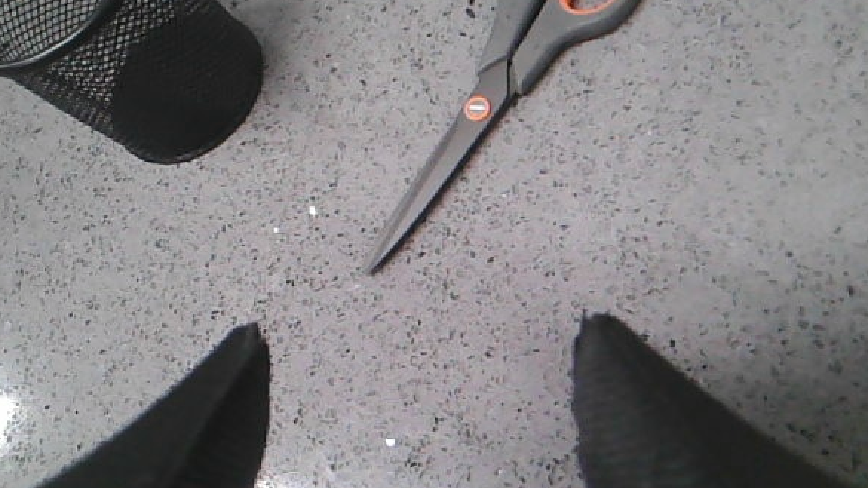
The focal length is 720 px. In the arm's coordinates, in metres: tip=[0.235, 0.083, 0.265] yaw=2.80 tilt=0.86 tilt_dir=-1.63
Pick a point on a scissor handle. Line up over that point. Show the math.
Scissor handle: at (563, 25)
Going straight down, the gripper lands at: (573, 452)
Gap right in the picture ≈ 0.017 m
Gap up in the picture ≈ 0.160 m
Picture right, in the arm's axes = (cos(yaw), sin(yaw)) = (cos(2.80), sin(2.80)) = (-0.942, 0.335)
Picture up, in the arm's axes = (-sin(yaw), cos(yaw)) = (-0.335, -0.942)
Move = gap right × picture right + gap up × picture up = 0.017 × (-0.942, 0.335) + 0.160 × (-0.335, -0.942) = (-0.070, -0.145) m
New position = tip + move = (0.235, 0.083) + (-0.070, -0.145) = (0.165, -0.062) m
Distance to move = √((-0.070)² + (-0.145)²) = 0.161 m
Already lined up (within 0.02 m)? 0.161 ≥ 0.02, so no
